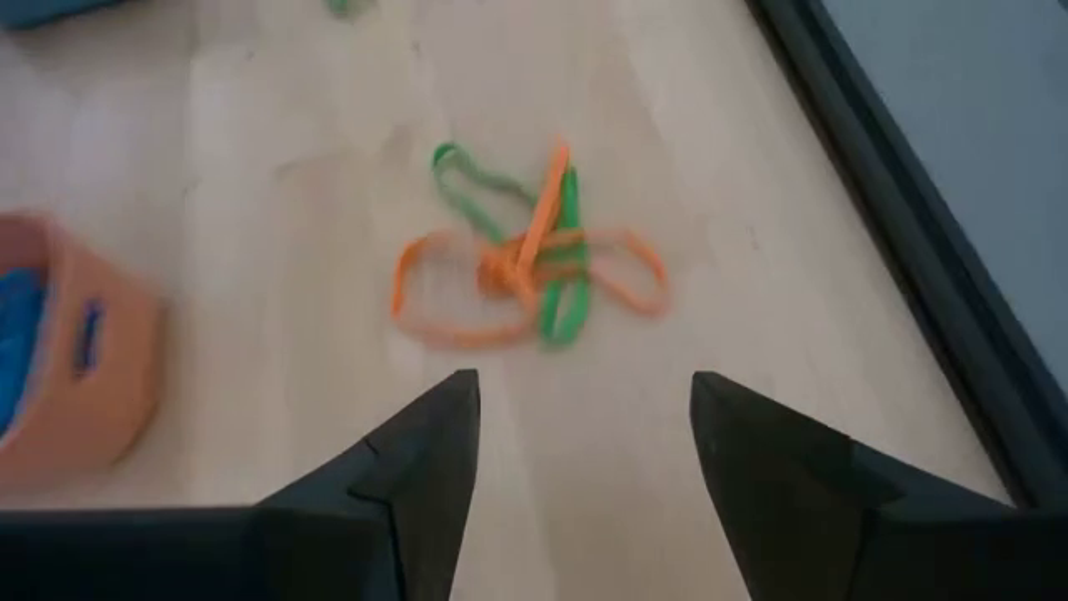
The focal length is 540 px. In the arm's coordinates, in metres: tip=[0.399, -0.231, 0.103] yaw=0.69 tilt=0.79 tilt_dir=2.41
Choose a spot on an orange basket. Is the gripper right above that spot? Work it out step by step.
Orange basket: at (87, 403)
Spot straight below the gripper: (604, 462)
Gap right in the image ≈ -0.187 m
Gap up in the image ≈ 0.018 m
Image right, in the arm's axes = (cos(yaw), sin(yaw)) = (cos(0.69), sin(0.69)) = (0.771, 0.637)
Image up, in the arm's axes = (-sin(yaw), cos(yaw)) = (-0.637, 0.771)
Move = gap right * image right + gap up * image up = -0.187 * (0.771, 0.637) + 0.018 * (-0.637, 0.771) = (-0.156, -0.105) m
New position = tip + move = (0.399, -0.231) + (-0.156, -0.105) = (0.243, -0.336) m
Distance to move = sqrt((-0.156)^2 + (-0.105)^2) = 0.188 m
Lined up (within 0.02 m)? 0.188 >= 0.02, so no
